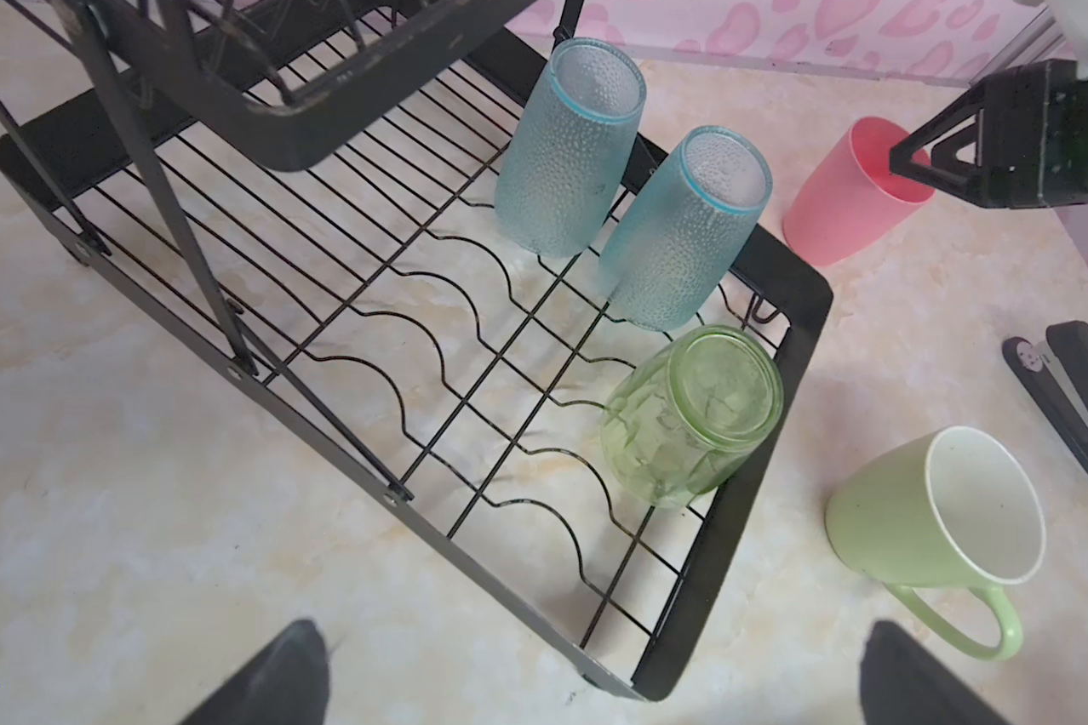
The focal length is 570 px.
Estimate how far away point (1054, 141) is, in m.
0.287
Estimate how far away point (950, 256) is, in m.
0.574
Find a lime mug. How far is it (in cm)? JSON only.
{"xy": [947, 471], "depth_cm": 36.9}
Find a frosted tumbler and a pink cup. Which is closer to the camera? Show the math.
Frosted tumbler: pixel (578, 124), depth ≈ 30.8 cm
Pink cup: pixel (850, 202), depth ≈ 43.7 cm
Compare the depths: 30.8 < 43.7
Closer to the camera: frosted tumbler
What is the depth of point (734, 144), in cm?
32.8
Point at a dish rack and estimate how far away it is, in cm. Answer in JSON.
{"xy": [289, 106], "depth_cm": 11.8}
